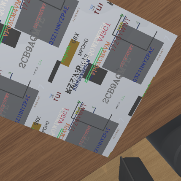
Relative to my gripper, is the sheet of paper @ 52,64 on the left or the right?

right

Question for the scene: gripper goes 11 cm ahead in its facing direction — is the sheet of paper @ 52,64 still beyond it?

yes

